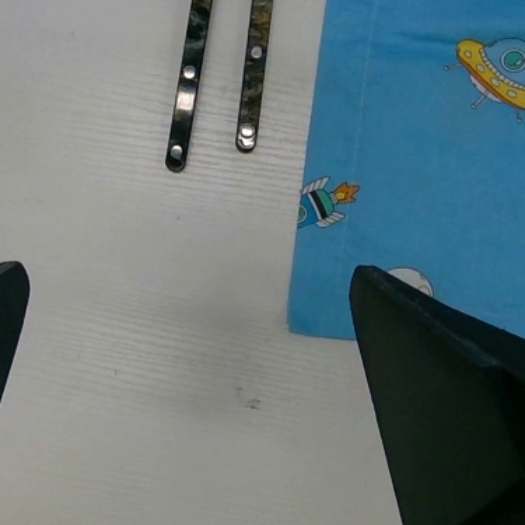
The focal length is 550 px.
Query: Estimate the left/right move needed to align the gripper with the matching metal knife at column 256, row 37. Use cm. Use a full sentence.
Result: For the fingers to line up with the matching metal knife at column 256, row 37, the hand should shift 3.2 centimetres to the right.
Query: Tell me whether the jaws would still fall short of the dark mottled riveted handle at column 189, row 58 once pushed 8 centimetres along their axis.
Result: Yes.
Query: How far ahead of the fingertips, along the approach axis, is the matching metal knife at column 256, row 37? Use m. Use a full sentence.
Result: Measured along the approach axis, the fingertips are short of the matching metal knife at column 256, row 37 by 0.198 metres.
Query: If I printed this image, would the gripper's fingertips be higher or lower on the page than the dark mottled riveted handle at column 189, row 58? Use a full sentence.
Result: The gripper's fingertips are lower in the image.
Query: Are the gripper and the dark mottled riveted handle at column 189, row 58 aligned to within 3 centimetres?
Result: No.
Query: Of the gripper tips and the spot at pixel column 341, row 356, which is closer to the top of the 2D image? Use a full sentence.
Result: The gripper tips are nearer the top of the 2D image than the spot at pixel column 341, row 356.
